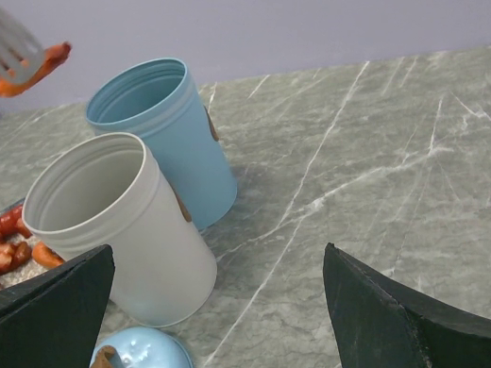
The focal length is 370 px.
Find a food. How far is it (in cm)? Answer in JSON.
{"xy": [57, 55], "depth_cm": 31.4}
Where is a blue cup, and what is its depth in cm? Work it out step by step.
Pixel: (194, 163)
Endpoints: (117, 76), (236, 188)
Size in pixels = √((236 - 117)² + (188 - 76)²) = 163 px
Actual size ≈ 17.6 cm
Depth = focal length × actual size / size in pixels = 370 × 17.6 / 163 = 40.0 cm
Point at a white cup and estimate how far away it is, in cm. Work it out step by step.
Pixel: (105, 192)
Endpoints: (57, 160), (210, 293)
Size in pixels = √((210 - 57)² + (293 - 160)²) = 203 px
Actual size ≈ 18.2 cm
Depth = focal length × actual size / size in pixels = 370 × 18.2 / 203 = 33.2 cm
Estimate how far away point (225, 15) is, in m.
0.544
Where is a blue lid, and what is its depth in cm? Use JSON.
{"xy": [151, 359], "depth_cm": 30.5}
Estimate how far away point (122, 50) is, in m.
0.641
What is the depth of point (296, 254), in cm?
36.0
